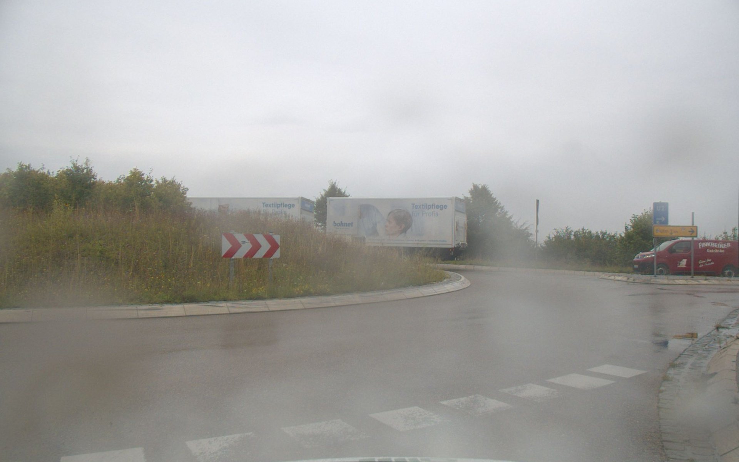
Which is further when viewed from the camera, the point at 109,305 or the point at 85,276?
the point at 85,276

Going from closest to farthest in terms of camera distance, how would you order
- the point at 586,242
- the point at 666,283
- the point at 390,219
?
the point at 666,283
the point at 390,219
the point at 586,242

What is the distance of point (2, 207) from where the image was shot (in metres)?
15.8

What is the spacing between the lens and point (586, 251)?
44707 millimetres

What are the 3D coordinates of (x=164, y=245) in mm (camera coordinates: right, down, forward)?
(-4437, 371, 13068)

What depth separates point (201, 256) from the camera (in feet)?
45.8

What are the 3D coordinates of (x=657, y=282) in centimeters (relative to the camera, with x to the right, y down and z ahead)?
(1072, 201, 2366)

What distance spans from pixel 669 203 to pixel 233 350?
74.9ft

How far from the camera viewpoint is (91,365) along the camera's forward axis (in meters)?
6.99

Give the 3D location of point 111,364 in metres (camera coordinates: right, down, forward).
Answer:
(-2.92, 1.45, 6.87)

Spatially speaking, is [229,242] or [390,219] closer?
[229,242]

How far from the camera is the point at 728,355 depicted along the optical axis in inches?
295

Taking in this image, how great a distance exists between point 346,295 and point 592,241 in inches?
1477

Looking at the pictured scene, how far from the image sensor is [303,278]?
14.0 m

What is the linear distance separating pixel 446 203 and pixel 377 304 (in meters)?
19.5

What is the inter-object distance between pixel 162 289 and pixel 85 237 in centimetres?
407

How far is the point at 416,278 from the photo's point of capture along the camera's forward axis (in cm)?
1728

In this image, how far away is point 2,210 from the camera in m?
16.4

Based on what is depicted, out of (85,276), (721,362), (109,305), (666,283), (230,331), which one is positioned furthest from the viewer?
(666,283)

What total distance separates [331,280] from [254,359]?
25.5ft

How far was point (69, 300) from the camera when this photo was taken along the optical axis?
1097 centimetres

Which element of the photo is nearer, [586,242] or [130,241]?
[130,241]

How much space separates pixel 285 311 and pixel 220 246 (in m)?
2.52
